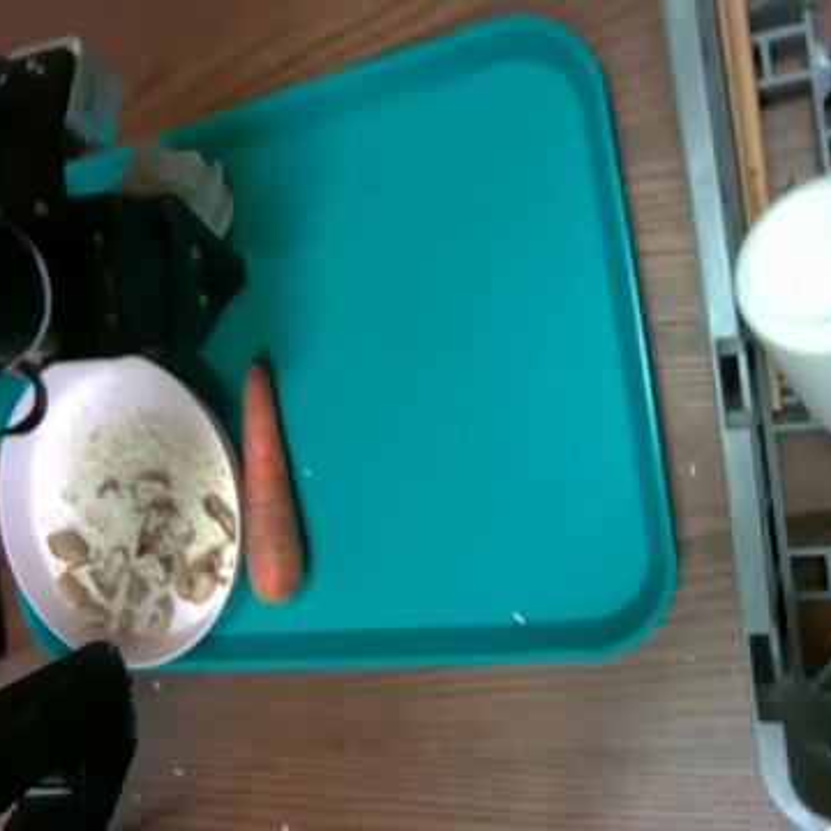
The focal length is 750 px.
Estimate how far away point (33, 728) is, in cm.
7.5
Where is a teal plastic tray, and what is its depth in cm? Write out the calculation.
Pixel: (437, 303)
Edges: (407, 50), (425, 664)
Apparent size = sqrt((425 - 407)^2 + (664 - 50)^2) = 614 px
Real size: about 30.4 cm
Depth = focal length * real size / apparent size = 750 * 30.4 / 614 = 37.1 cm
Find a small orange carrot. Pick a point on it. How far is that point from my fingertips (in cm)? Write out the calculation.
Where the fingertips would meet: pixel (483, 687), depth: about 9.5 cm
Small orange carrot: pixel (273, 545), depth: about 39.1 cm
Forward = object depth - fingertip depth = 39.1 - 9.5 = 29.6 cm
Right of the fingertips: about -11.0 cm
Down from the fingertips: about 3.5 cm
Distance = sqrt(forward^2 + right^2 + down^2) = sqrt(29.6^2 + (-11.0)^2 + 3.5^2) = 31.8 cm
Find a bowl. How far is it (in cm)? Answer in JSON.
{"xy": [125, 453], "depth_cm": 43.9}
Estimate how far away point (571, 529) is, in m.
0.360
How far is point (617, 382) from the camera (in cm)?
34.9
